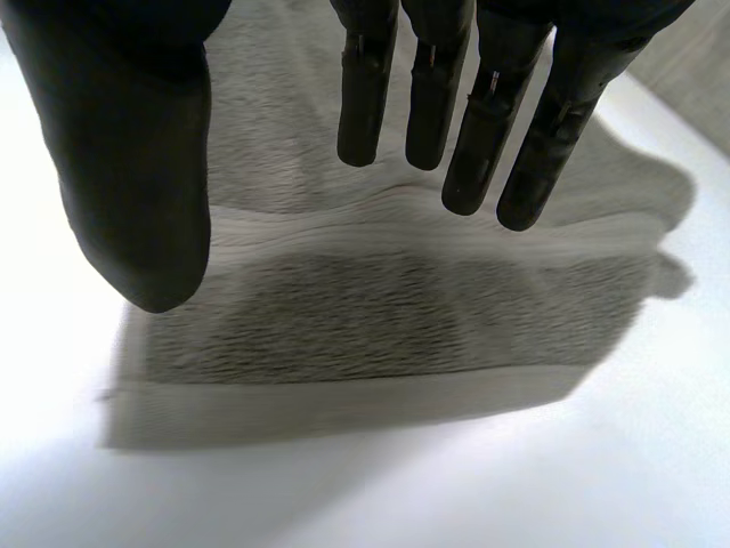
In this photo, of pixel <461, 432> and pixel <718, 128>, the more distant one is pixel <718, 128>.
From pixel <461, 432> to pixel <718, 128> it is 64.6 cm.
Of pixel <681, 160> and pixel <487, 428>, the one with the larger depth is pixel <681, 160>.
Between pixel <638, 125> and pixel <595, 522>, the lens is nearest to pixel <595, 522>.
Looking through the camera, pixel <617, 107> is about 54.6 cm away.
